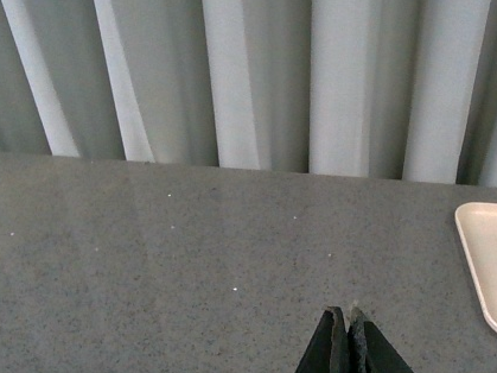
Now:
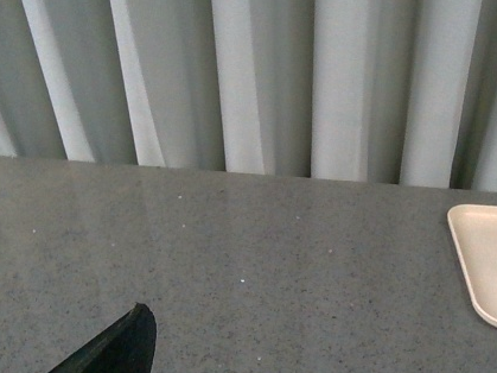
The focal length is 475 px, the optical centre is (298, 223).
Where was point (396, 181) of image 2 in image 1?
[400, 175]
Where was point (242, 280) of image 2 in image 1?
[234, 289]
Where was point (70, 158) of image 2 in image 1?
[54, 153]
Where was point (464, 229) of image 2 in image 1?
[472, 231]
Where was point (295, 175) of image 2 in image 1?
[293, 168]
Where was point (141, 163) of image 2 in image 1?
[129, 157]
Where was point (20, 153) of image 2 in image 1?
[1, 147]
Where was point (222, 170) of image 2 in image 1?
[214, 165]
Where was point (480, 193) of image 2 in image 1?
[489, 188]
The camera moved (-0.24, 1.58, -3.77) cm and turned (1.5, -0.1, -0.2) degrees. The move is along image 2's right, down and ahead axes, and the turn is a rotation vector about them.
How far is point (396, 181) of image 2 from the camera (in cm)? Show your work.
Match in image 1: (400, 175)
Lens distortion: small
Without the rotation = (400, 175) rotated by (-1.5, 0.1, 0.2) degrees = (401, 188)
Shift in y = 188 − 181 = 7 px, too small to triangulate
Estimated depth ≈ 72.5 cm
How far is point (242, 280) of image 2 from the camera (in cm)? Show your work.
Match in image 1: (234, 289)
Lens distortion: small
Without the rotation = (234, 289) rotated by (-1.5, 0.1, 0.2) degrees = (234, 301)
Shift in y = 301 − 280 = 21 px
Pixels from centre = 301 − 223 = 78 px
Depth = (focal length × move down − pixels from centre × move ahead) ÷ shift = (475 × 1.58 − 78 × (-3.77)) ÷ 21 = (750.5 − (-294.06)) ÷ 21 = 1044.56 ÷ 21 = 49.7 cm
